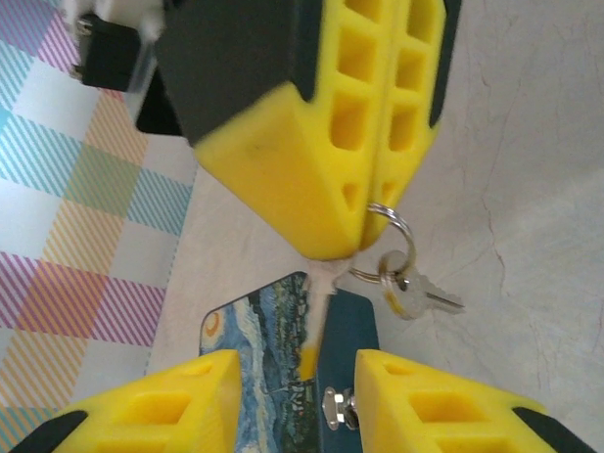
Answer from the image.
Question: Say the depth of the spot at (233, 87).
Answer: 7.1 cm

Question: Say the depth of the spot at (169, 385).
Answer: 7.2 cm

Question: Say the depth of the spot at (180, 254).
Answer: 57.3 cm

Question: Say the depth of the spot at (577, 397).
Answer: 19.5 cm

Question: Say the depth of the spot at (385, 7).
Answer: 7.2 cm

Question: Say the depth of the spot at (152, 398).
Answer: 6.9 cm

